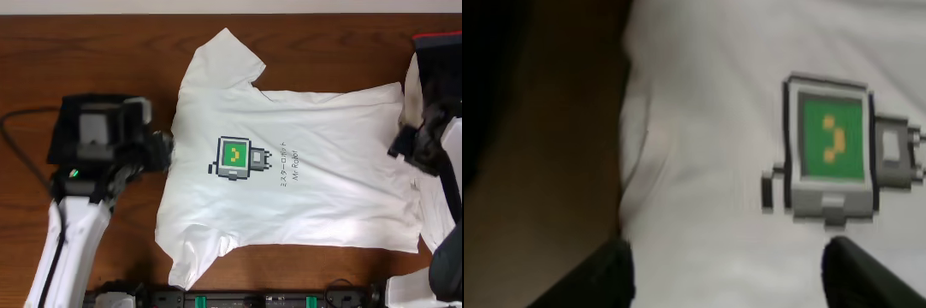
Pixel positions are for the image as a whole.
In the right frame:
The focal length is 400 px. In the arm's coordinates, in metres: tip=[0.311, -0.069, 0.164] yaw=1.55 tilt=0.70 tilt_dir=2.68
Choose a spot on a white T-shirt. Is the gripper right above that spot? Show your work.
White T-shirt: at (739, 42)
Going straight down, the gripper lands at: (635, 210)
Error right in the picture ≈ 0.071 m
Error up in the picture ≈ 0.120 m
Picture right, in the arm's axes = (cos(yaw), sin(yaw)) = (cos(1.55), sin(1.55)) = (0.021, 1.000)
Picture up, in the arm's axes = (-sin(yaw), cos(yaw)) = (-1.000, 0.021)
Move = error right · picture right + error up · picture up = 0.071 · (0.021, 1.000) + 0.120 · (-1.000, 0.021) = (-0.119, 0.074) m
Goal = tip + move = (0.311, -0.069) + (-0.119, 0.074) = (0.192, 0.005) m
Length of the move = √((-0.119)² + 0.074²) = 0.140 m
Lined up (within 0.02 m)? 0.140 ≥ 0.02, so no
